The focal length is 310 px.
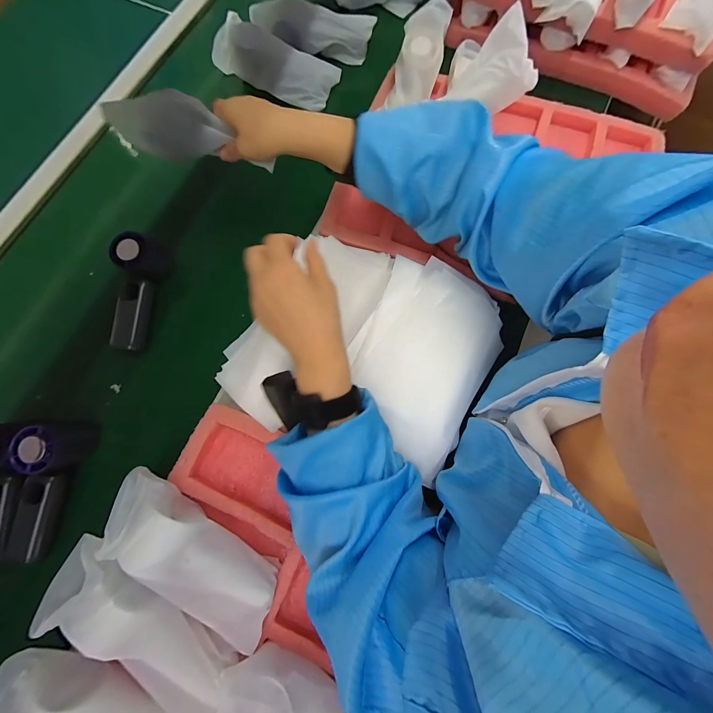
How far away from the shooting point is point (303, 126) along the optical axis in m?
0.334

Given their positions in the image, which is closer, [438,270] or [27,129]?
[438,270]

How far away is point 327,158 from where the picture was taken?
0.354 metres

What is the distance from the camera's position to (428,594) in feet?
0.669

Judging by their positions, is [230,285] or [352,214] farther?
[230,285]

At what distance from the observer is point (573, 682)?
0.123 meters

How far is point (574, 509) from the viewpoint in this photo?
0.555 ft

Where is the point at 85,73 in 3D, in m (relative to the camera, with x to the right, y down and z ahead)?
(-0.532, -0.556, 0.608)

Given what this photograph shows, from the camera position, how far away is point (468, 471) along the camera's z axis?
0.950 ft

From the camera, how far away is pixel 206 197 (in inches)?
17.85

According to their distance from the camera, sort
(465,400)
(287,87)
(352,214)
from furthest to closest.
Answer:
1. (287,87)
2. (352,214)
3. (465,400)

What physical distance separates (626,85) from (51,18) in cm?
101.9

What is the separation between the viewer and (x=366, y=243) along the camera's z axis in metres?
0.427

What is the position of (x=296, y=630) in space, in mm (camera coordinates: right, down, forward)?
(-61, 281, 317)

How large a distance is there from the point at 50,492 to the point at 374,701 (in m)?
0.391

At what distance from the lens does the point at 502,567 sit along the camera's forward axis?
0.519 ft

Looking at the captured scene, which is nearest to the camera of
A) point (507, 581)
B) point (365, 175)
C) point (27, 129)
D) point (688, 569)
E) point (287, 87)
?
point (688, 569)

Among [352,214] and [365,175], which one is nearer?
[365,175]

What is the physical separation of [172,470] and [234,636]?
17.1 centimetres

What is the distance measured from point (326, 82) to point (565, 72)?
0.391m

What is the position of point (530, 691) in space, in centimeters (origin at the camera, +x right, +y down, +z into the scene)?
(7.3, 14.0, 13.0)

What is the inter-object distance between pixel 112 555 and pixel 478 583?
12.64 inches

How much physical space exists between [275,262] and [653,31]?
25.22 inches
